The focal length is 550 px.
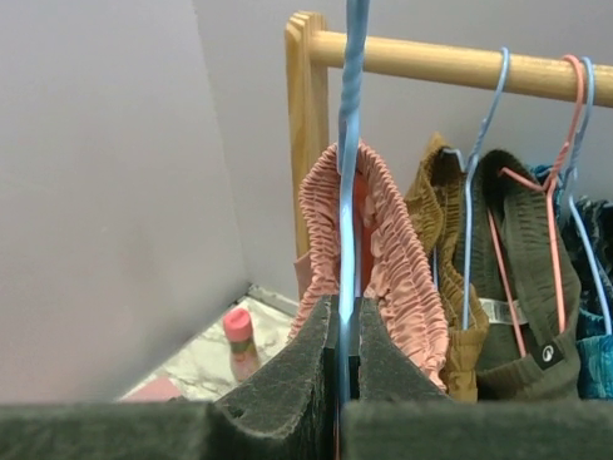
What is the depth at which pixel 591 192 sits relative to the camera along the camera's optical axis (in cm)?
55.9

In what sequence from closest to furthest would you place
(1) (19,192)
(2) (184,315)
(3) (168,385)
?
(1) (19,192)
(3) (168,385)
(2) (184,315)

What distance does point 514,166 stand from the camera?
52.6cm

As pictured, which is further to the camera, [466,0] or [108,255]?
[108,255]

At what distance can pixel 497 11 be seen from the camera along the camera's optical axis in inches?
21.69

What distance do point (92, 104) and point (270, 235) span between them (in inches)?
14.88

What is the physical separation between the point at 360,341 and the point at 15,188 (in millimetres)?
712

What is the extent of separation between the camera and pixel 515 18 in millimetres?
541

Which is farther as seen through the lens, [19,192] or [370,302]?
[19,192]

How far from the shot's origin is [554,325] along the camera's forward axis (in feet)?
1.303

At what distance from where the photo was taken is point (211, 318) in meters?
1.073

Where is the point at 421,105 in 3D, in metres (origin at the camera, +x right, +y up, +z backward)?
(0.145, 0.154, -0.668)

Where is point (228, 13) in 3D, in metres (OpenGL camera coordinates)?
(-0.110, 0.313, -0.807)

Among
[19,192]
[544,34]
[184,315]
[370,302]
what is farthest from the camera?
[184,315]

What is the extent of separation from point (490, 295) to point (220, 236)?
24.14 inches

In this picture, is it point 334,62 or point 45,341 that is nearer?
point 334,62

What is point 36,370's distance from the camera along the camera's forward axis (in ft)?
2.647

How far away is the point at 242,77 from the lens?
2.804ft

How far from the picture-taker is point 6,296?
742 mm

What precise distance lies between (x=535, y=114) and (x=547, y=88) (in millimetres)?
211

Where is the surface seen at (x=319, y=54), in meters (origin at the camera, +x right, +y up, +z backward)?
(0.012, 0.146, -0.456)

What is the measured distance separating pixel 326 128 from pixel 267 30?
1.068 ft

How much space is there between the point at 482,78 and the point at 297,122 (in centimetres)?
16.6
